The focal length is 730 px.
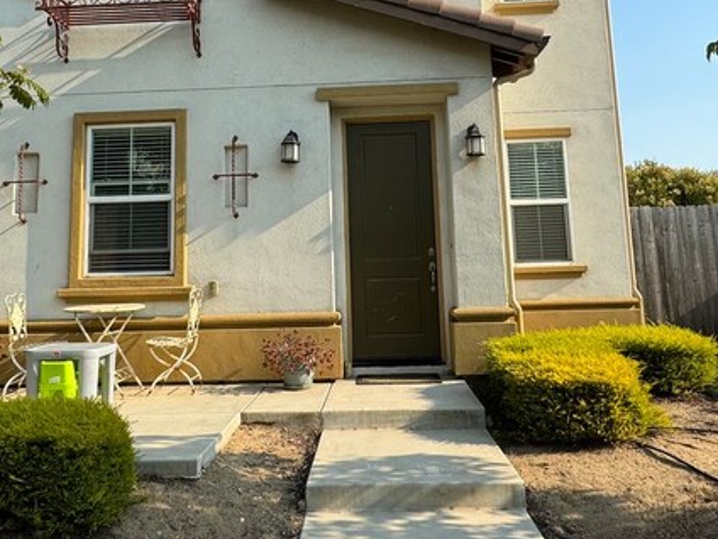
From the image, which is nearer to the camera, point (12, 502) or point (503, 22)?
point (12, 502)

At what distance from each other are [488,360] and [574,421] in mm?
1096

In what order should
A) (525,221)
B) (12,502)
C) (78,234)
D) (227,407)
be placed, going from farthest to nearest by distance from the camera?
(525,221)
(78,234)
(227,407)
(12,502)

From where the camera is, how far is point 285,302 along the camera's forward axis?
7.89 meters

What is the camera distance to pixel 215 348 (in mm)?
7889

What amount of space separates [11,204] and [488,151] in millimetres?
5333

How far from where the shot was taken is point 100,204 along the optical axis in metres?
8.09

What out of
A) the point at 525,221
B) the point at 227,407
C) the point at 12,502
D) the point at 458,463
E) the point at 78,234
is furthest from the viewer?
the point at 525,221

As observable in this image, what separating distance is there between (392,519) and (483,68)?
197 inches

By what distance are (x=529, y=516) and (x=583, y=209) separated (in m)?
5.63

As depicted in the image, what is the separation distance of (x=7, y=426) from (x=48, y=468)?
39 centimetres

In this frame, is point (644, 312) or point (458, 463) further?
point (644, 312)

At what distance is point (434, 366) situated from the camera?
8196 mm

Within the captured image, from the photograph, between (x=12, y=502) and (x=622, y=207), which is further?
(x=622, y=207)

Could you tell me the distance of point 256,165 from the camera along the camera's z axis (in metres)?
7.89

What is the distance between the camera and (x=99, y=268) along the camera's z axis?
26.4 feet

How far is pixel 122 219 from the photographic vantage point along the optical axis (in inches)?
318

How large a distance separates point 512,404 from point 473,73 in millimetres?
3668

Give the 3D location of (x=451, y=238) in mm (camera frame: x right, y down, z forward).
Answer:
(995, -385, 7945)

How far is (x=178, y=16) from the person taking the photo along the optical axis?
795cm

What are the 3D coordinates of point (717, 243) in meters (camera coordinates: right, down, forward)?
(5.04, -0.44, 10.42)

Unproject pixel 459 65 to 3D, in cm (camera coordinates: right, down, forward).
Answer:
(111, -229, 783)

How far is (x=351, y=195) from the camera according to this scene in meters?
8.31
